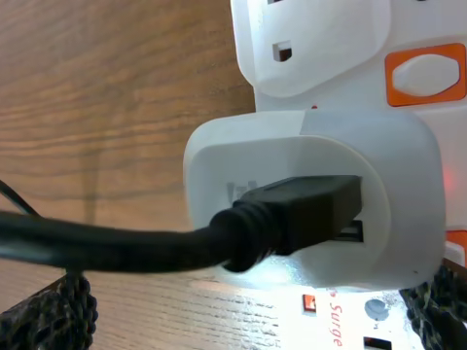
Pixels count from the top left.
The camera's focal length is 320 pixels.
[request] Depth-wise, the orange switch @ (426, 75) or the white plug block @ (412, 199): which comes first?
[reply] the white plug block
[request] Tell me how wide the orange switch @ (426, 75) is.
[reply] about 0.6 in
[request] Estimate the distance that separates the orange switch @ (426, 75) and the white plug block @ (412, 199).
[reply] about 1.7 in
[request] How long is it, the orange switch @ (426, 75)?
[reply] about 0.8 in
